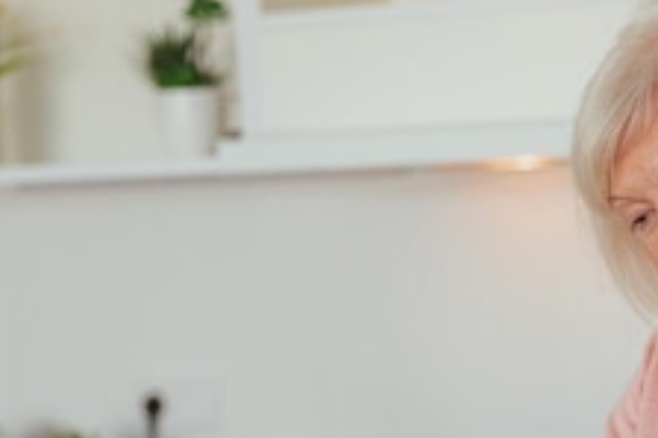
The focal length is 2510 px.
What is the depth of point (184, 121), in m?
3.652
